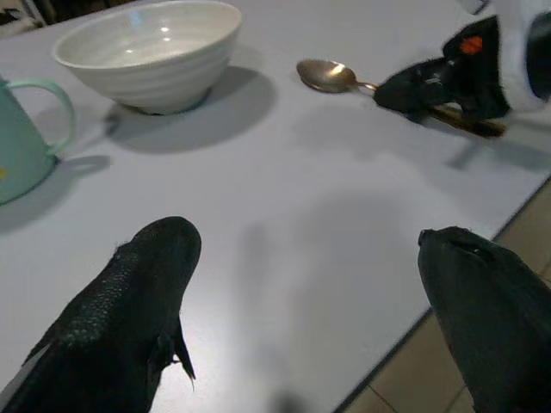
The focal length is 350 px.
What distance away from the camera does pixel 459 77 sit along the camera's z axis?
0.728 ft

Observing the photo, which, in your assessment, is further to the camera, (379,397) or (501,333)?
(379,397)

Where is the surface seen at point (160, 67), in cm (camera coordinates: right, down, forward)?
(-8.0, -9.6, 23.7)

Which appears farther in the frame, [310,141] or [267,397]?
[310,141]

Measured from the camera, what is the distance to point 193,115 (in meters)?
0.295

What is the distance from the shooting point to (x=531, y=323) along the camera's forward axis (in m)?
0.060

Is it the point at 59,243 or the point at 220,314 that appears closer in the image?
the point at 220,314

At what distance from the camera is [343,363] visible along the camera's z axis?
15.0 cm

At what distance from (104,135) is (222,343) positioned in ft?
0.698

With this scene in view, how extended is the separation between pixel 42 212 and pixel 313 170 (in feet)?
0.598

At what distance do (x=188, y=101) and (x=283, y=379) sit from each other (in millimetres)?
230

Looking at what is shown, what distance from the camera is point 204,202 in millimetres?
223

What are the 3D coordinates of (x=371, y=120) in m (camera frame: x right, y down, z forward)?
(0.071, -0.066, 0.263)

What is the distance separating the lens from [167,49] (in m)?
0.339

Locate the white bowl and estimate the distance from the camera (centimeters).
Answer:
[148, 52], 33.4 centimeters

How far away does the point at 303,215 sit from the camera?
0.209 meters

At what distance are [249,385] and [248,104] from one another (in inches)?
8.78

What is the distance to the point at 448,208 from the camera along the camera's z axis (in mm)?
201

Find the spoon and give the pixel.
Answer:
(326, 77)
